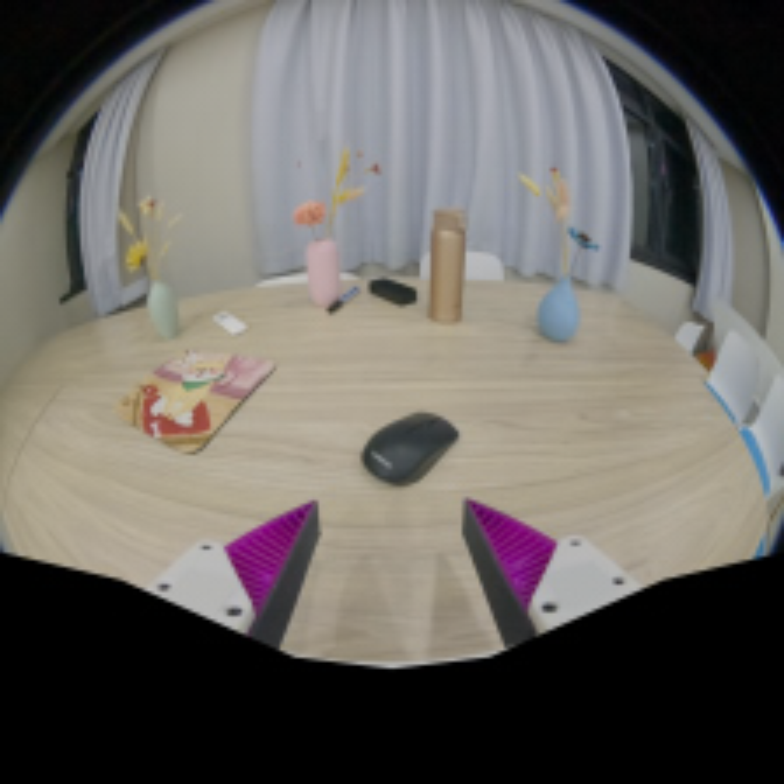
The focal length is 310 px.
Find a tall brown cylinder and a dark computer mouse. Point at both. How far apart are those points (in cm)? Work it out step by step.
Tall brown cylinder: pixel (446, 239), depth: about 47.5 cm
Dark computer mouse: pixel (404, 449), depth: about 27.8 cm
Gap in the image plane: about 32.3 cm
Depth gap = 47.5 - 27.8 = 19.7 cm
Total distance = sqrt(gap in the image plane^2 + depth gap^2) = sqrt(32.3^2 + 19.7^2) = 37.8 cm
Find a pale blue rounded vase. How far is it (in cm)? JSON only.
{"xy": [558, 313], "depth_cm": 48.1}
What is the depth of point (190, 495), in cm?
25.2
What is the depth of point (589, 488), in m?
0.262
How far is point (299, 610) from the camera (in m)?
0.176
